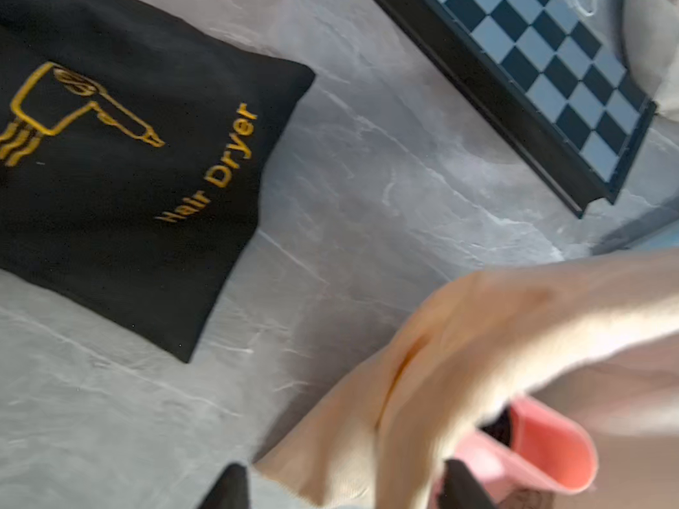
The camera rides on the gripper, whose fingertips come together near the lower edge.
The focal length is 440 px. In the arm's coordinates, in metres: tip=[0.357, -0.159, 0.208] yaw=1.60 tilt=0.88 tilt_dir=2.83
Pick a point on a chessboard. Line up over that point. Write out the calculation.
Chessboard: pixel (512, 25)
Where the gripper would land: (228, 436)
Error right in the image ≈ 0.228 m
Error up in the image ≈ 0.334 m
Image right, in the arm's axes = (cos(yaw), sin(yaw)) = (cos(1.60), sin(1.60)) = (-0.029, 1.000)
Image up, in the arm's axes = (-sin(yaw), cos(yaw)) = (-1.000, -0.029)
Move = error right * image right + error up * image up = 0.228 * (-0.029, 1.000) + 0.334 * (-1.000, -0.029) = (-0.341, 0.218) m
Target = tip + move = (0.357, -0.159) + (-0.341, 0.218) = (0.016, 0.059) m
Distance to move = sqrt((-0.341)^2 + 0.218^2) = 0.405 m
Lined up before the move (within 0.02 m)? 0.405 >= 0.02, so no
